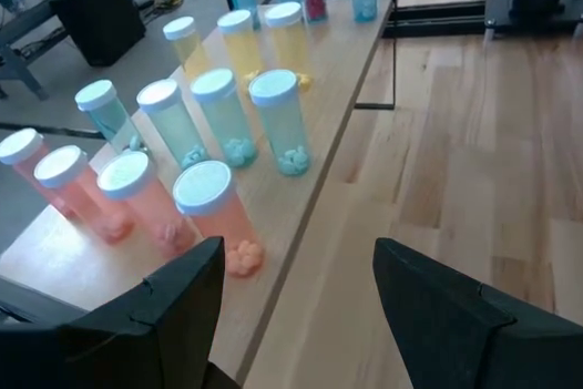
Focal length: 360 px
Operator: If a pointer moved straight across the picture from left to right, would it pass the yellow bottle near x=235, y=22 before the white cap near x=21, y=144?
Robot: no
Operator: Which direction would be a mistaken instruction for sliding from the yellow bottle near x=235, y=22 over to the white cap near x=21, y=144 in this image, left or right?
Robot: right
